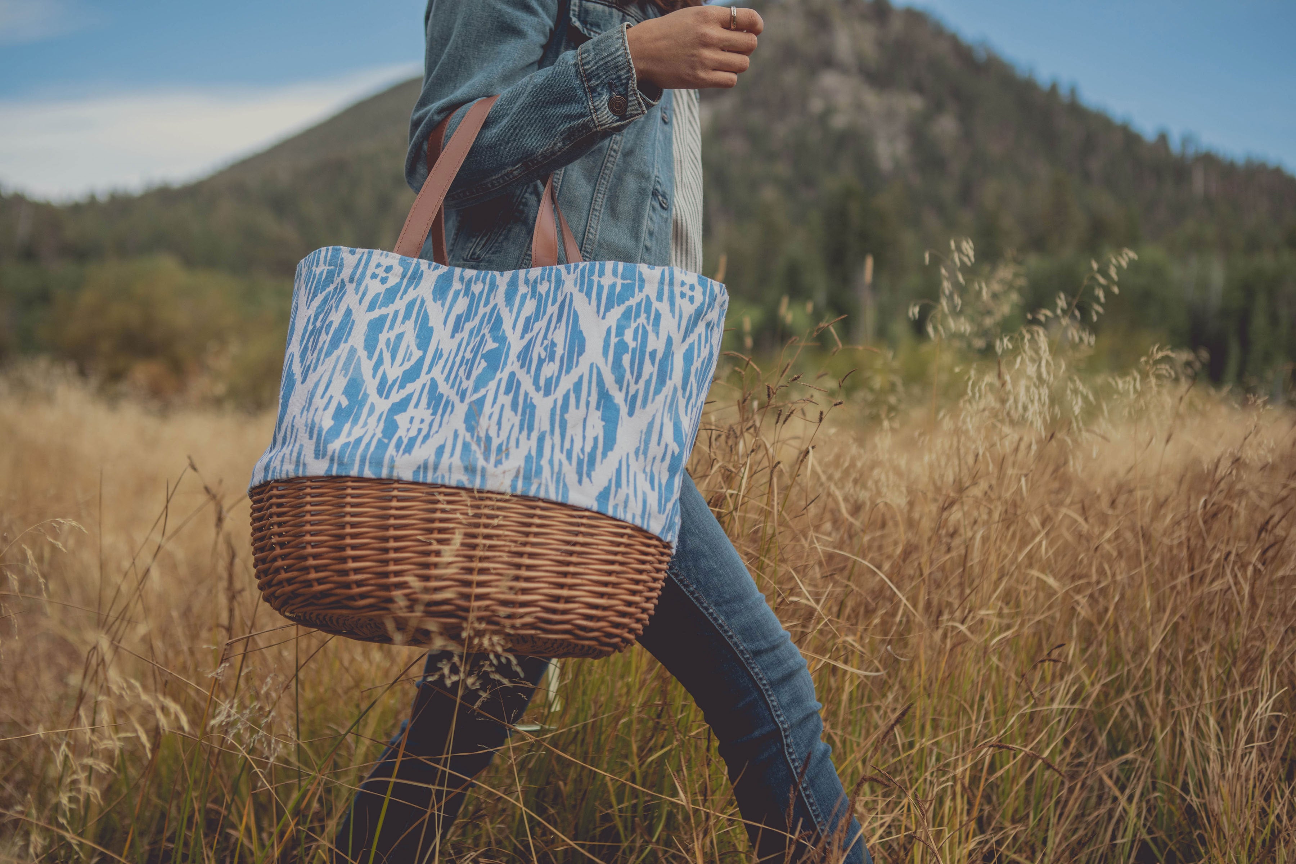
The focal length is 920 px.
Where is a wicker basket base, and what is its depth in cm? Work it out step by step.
Position in the image: (454, 566)
Edges: (255, 543), (660, 589)
Size in the image = sqrt((660 - 255)**2 + (589 - 543)**2) = 408 px
Real size ~ 37.0 cm
Depth = focal length * real size / size in the image = 920 * 37.0 / 408 = 83.4 cm
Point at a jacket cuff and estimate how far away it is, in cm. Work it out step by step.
Position in the image: (613, 80)
Edges: (599, 34), (628, 122)
Size in the image = sqrt((628 - 599)**2 + (122 - 34)**2) = 93 px
Real size ~ 9.7 cm
Depth = focal length * real size / size in the image = 920 * 9.7 / 93 = 96.0 cm
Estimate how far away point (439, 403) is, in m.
0.892
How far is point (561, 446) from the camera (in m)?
0.868
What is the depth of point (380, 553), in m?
0.821
